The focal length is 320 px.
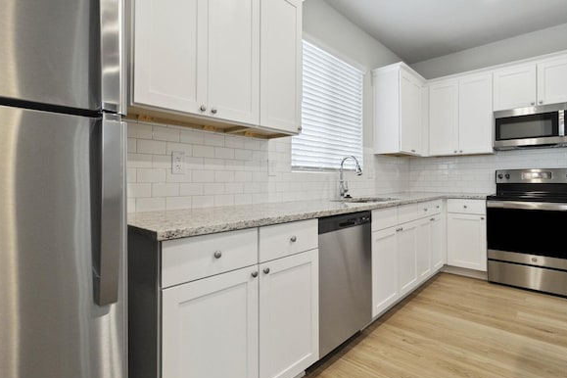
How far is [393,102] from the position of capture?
348 centimetres

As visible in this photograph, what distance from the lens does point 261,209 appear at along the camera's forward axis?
6.35 ft

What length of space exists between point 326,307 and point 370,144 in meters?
2.25

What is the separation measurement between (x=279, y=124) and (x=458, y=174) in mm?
3044

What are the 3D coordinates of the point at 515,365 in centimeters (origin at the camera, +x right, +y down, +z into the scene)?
(138, 105, 184)

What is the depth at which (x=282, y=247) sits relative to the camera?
155cm

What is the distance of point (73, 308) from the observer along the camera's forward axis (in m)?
0.90

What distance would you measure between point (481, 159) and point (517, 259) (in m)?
1.29

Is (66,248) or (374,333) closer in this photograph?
(66,248)

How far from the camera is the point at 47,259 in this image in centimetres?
85

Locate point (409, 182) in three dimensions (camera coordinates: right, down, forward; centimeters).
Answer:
(178, -9, 444)

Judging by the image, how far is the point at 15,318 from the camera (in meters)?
0.81

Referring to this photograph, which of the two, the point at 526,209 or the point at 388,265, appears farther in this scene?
the point at 526,209

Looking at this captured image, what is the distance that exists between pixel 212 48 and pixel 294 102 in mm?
656

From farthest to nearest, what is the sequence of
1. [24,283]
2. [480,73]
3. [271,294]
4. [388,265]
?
1. [480,73]
2. [388,265]
3. [271,294]
4. [24,283]

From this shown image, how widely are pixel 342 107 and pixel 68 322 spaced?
2870 millimetres

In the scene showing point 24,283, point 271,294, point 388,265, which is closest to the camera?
point 24,283

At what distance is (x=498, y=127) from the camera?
11.3ft

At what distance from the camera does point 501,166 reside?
3695 mm

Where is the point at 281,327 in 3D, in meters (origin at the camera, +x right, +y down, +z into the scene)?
(-0.01, 0.67, 1.54)

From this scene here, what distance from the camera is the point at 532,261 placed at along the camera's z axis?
9.95 ft

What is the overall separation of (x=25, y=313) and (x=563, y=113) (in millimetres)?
4170

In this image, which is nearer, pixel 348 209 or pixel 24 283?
pixel 24 283
